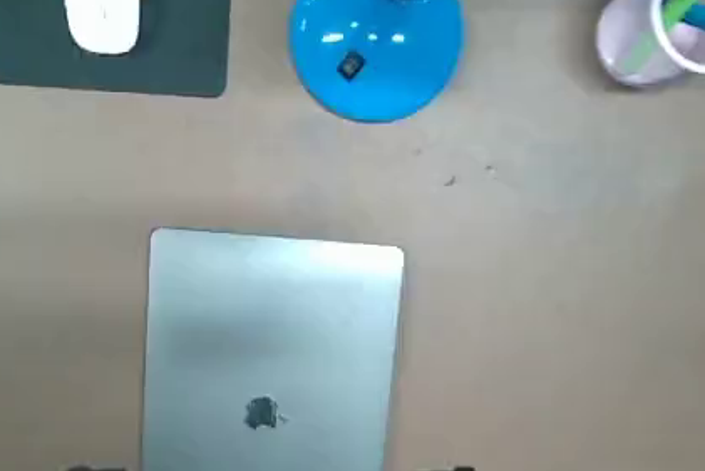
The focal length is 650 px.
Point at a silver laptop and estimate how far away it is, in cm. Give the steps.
Pixel: (270, 331)
Endpoints: (144, 393), (388, 412)
Size in pixels = sqrt((388 - 144)^2 + (412 - 393)^2) = 245 px
Real size: about 21.3 cm
Distance = focal length * real size / size in pixels = 650 * 21.3 / 245 = 56.5 cm
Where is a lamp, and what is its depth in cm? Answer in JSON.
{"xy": [374, 31], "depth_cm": 50.9}
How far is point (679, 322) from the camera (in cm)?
55.4
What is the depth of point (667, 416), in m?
0.566
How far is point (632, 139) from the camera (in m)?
0.531
